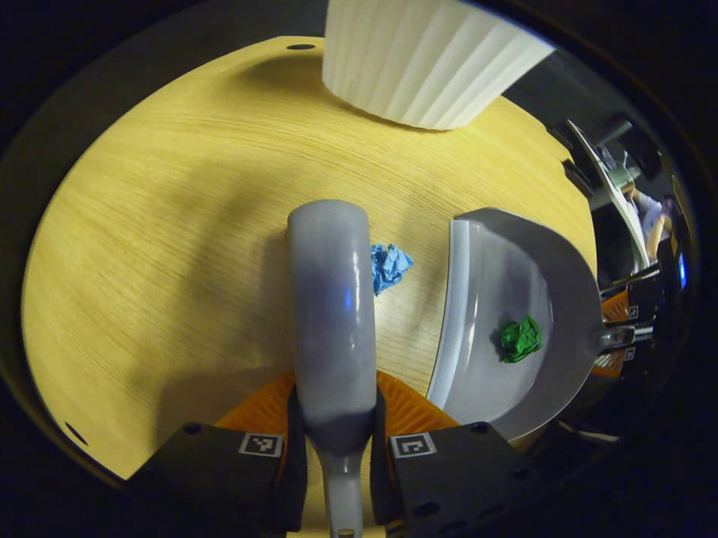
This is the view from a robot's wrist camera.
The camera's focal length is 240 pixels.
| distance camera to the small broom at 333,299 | 3.3 in |
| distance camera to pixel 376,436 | 2.6 in |
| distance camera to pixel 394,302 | 6.2 in |
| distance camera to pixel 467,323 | 6.6 in |
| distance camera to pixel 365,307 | 3.5 in |
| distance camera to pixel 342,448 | 3.0 in |
